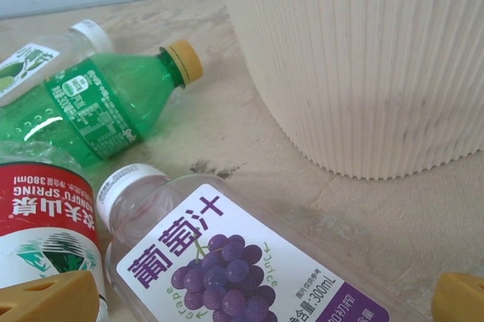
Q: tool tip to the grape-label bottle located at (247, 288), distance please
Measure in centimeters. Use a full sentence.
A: The grape-label bottle located at (247, 288) lies roughly 2.8 centimetres from the fingertips.
